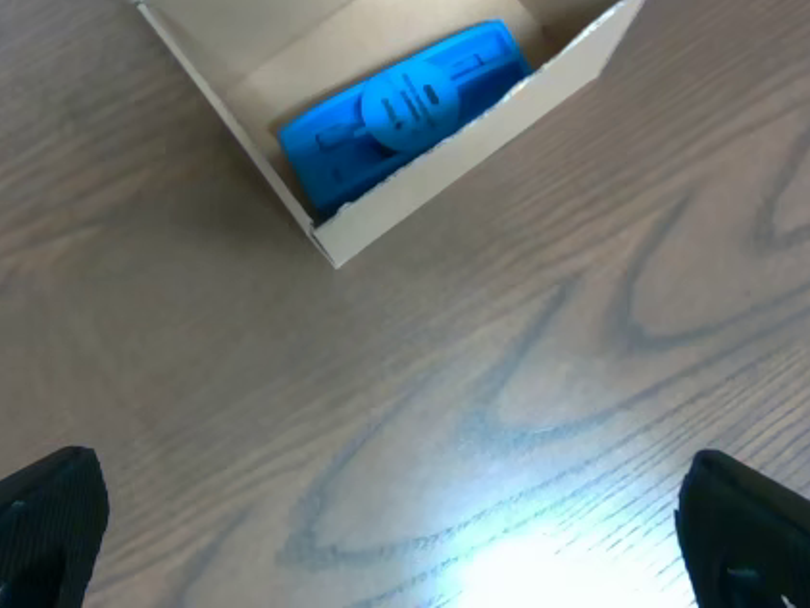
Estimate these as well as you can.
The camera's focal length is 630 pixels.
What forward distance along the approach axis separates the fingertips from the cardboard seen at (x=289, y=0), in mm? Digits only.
306
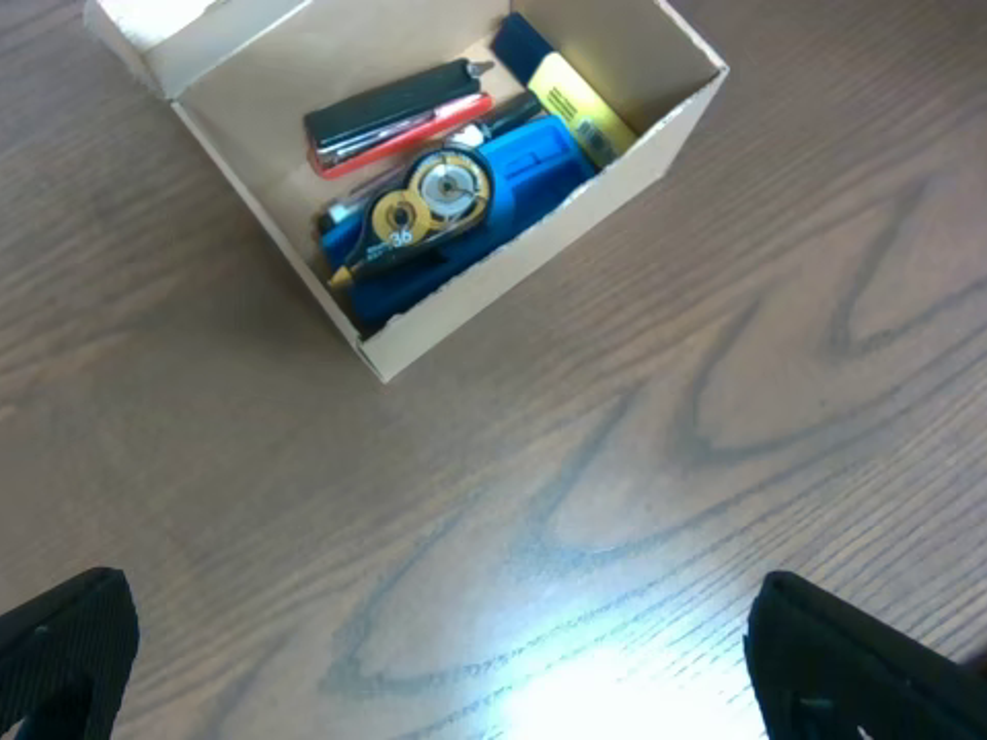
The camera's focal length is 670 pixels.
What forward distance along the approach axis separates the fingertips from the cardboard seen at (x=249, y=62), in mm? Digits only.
254
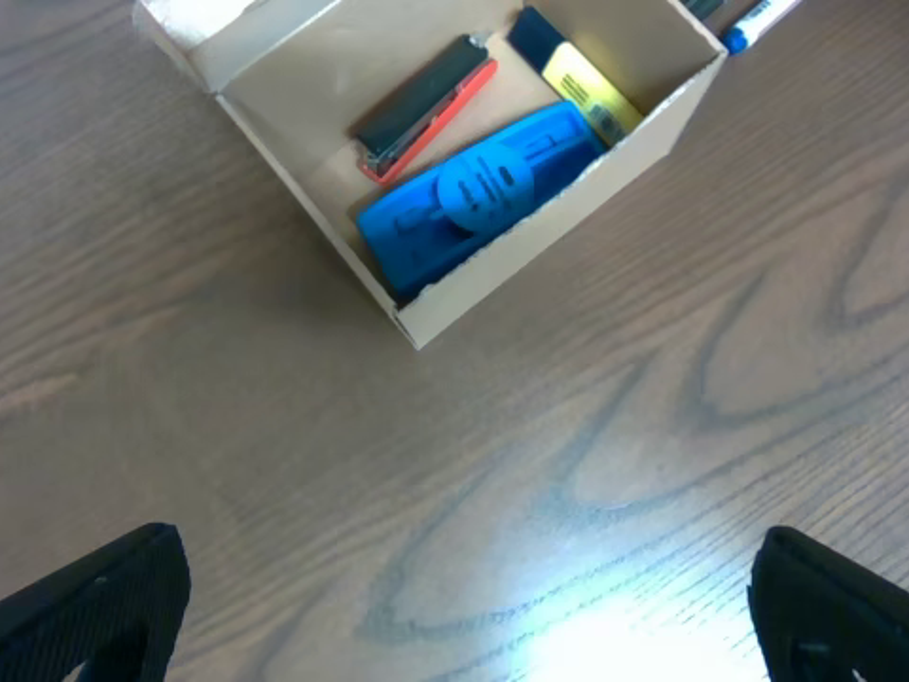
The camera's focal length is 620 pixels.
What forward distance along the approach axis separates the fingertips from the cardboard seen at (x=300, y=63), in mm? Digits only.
260
